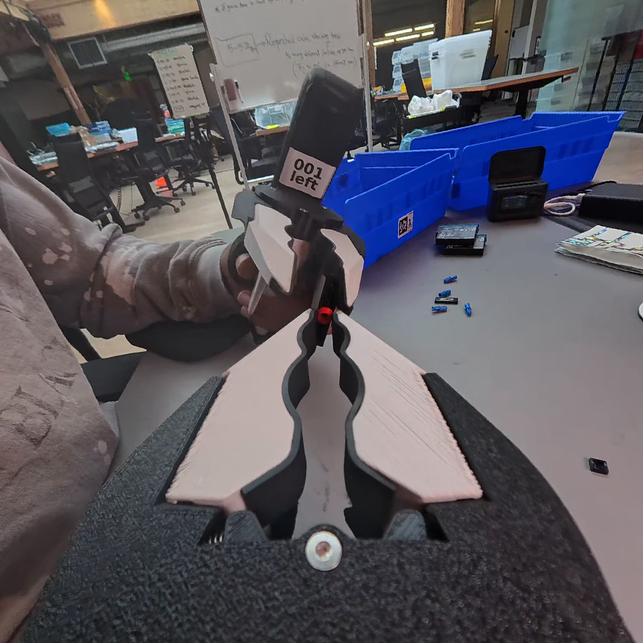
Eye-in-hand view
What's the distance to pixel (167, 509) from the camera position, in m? 0.059
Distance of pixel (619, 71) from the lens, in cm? 397.9
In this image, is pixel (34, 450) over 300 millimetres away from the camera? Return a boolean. false
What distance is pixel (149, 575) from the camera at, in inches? 1.8
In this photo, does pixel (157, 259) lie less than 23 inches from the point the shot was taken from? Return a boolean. true
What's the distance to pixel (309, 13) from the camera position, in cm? 201.2
